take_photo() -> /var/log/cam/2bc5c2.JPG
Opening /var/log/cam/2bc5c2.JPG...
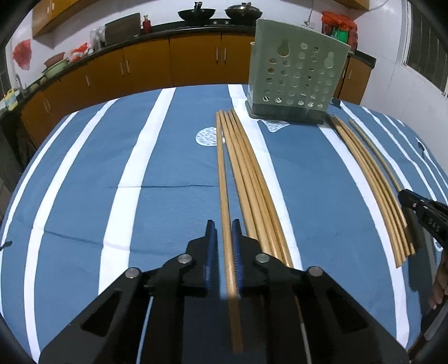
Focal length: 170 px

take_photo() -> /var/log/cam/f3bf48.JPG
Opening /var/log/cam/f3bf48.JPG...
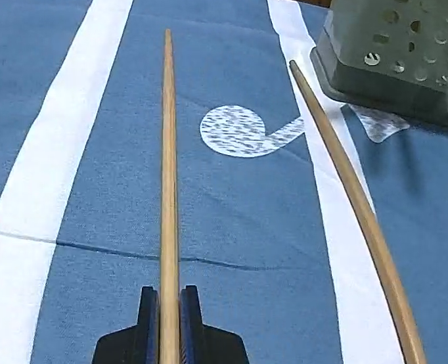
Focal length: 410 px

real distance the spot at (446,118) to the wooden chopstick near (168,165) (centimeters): 19.7
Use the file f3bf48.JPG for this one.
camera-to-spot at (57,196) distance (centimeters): 14.7
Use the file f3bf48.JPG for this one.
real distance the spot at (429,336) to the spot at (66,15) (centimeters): 27.4
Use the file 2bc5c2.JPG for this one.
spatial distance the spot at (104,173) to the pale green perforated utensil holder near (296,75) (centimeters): 26.6
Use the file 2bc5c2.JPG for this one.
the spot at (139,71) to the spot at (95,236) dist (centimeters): 140.1
